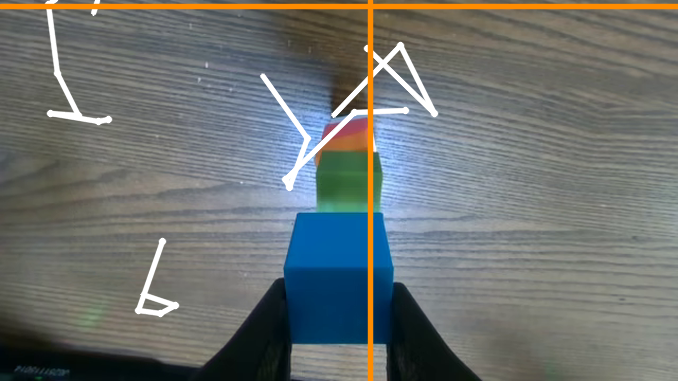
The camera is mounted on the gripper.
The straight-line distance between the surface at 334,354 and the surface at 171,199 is 19.7 centimeters.
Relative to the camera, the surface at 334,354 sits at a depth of 31.7 centimeters.
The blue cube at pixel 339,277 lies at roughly 8.1 centimeters from the camera.
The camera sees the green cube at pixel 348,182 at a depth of 12.2 centimeters.
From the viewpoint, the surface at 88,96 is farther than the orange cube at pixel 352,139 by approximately 5.0 centimeters.
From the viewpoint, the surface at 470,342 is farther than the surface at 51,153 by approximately 6.5 centimeters.
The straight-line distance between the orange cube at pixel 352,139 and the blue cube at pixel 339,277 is 10.6 centimeters.
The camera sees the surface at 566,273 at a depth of 27.3 centimeters.
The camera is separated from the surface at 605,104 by 21.7 centimeters.
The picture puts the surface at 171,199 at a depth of 25.5 centimeters.
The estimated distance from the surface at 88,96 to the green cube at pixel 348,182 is 20.5 centimeters.
